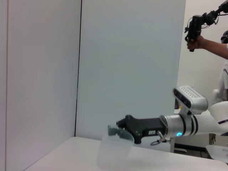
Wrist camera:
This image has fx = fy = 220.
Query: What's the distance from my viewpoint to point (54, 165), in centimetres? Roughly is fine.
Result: Roughly 67 centimetres.
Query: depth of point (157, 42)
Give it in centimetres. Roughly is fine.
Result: Around 81 centimetres.
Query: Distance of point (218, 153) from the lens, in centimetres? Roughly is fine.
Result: Close to 217 centimetres.
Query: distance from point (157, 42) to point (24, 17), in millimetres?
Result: Just about 460 millimetres.
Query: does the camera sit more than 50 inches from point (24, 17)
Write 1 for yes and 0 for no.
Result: 0
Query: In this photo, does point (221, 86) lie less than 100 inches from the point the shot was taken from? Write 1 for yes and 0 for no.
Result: 1
